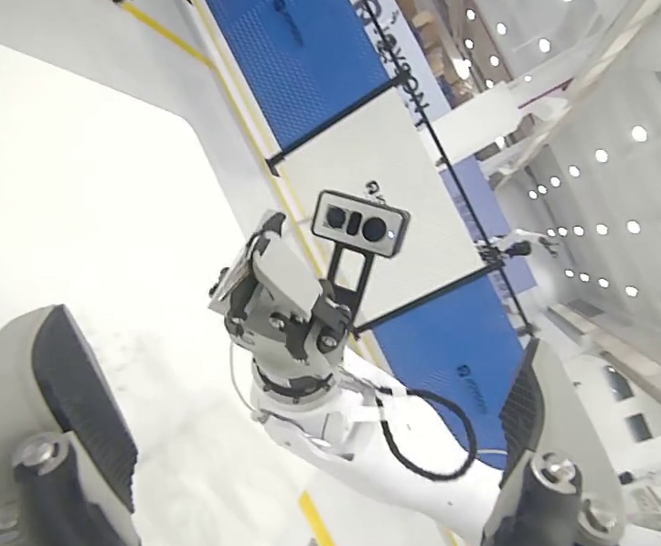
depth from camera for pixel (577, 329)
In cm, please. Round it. 666
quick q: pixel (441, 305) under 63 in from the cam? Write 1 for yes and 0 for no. 0
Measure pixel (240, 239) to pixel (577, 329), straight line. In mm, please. 7173
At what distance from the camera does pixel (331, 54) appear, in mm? 3136
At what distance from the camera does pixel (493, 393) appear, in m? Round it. 2.93
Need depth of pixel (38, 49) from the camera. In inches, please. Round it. 61
